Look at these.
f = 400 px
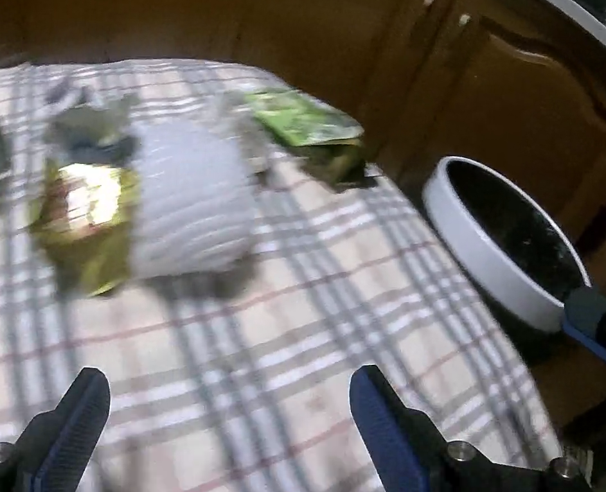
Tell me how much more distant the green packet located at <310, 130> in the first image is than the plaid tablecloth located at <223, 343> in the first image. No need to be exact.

133 millimetres

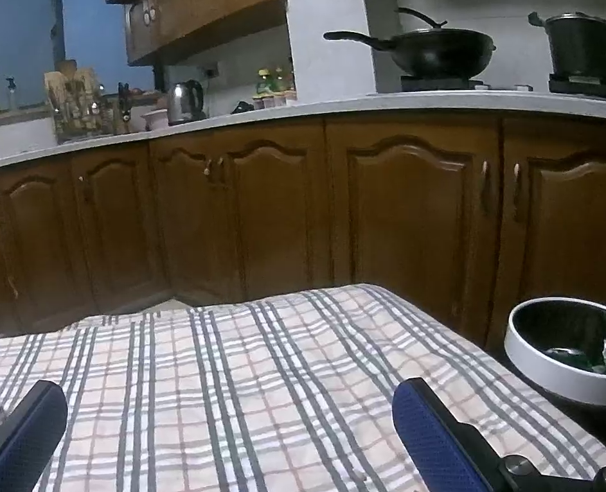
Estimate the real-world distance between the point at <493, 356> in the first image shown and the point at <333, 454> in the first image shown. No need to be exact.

117 millimetres

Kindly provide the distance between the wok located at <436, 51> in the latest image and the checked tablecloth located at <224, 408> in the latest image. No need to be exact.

993 millimetres

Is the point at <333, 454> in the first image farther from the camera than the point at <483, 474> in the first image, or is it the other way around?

The point at <333, 454> in the first image

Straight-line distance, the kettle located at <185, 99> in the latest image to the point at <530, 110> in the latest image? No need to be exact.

1601 millimetres

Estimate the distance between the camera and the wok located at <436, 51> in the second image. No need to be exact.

941 millimetres

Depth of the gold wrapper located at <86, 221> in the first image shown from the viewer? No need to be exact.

157 millimetres

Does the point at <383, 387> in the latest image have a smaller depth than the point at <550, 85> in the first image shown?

Yes

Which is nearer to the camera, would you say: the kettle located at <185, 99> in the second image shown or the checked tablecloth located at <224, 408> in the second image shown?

The checked tablecloth

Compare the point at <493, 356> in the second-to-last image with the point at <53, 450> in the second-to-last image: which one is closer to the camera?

The point at <53, 450> in the second-to-last image

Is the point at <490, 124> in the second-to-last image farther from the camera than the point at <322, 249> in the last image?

No

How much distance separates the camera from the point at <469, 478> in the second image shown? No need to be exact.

67 millimetres

